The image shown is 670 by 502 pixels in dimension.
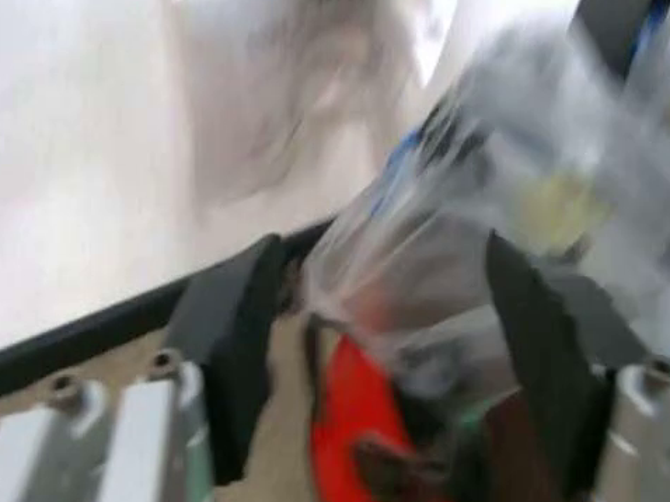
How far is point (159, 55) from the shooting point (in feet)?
1.25

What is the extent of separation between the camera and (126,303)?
0.51 metres

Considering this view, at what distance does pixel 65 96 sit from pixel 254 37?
15.5 centimetres

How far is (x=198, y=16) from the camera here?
29.9 centimetres

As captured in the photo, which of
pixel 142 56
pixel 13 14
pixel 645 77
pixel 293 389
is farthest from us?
pixel 645 77

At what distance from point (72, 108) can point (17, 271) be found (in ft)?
0.45

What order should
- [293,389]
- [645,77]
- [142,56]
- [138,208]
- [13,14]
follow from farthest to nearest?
[645,77] → [293,389] → [138,208] → [142,56] → [13,14]

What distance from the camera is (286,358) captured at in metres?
0.57

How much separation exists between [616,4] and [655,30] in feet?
1.23

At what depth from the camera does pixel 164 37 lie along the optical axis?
37.5cm

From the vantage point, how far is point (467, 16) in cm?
56.9

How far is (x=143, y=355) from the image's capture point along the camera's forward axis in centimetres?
53.0

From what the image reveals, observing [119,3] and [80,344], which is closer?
[119,3]

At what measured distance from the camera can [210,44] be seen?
12.36 inches

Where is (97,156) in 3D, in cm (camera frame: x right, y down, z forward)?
(-20.6, -6.2, 40.0)

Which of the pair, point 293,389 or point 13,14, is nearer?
point 13,14

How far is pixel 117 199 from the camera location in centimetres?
43.5

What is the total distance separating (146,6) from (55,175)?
13.5cm

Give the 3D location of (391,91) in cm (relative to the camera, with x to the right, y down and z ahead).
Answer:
(4.7, -9.7, 37.2)

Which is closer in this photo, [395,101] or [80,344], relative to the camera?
[395,101]

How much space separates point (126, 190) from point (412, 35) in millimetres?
283

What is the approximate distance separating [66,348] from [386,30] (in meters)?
0.41

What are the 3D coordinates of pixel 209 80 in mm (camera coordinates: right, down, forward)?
(-88, -90, 326)
